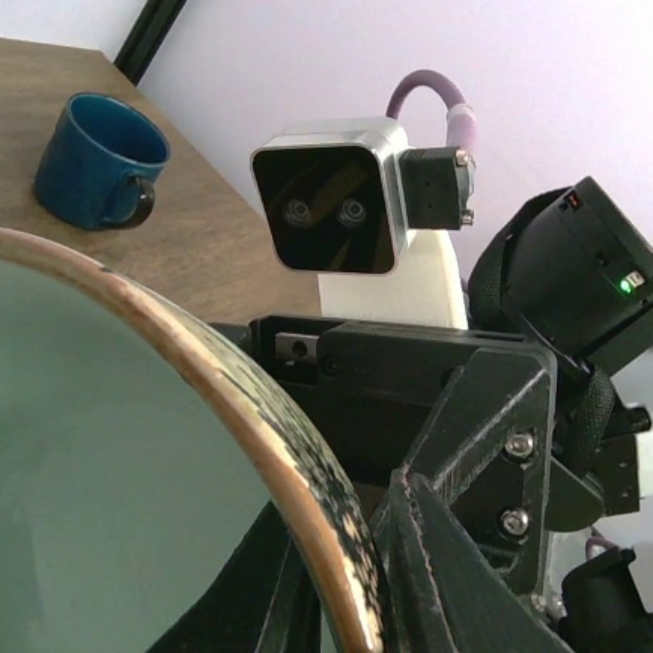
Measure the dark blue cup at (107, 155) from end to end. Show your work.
True span ≈ 11.6 cm
Edge pixels: (80, 225), (128, 105)
Span in the image = √((128 - 80)² + (225 - 105)²) = 129 px
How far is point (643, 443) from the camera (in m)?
0.263
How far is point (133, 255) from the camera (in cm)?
52.8
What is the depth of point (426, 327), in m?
0.191
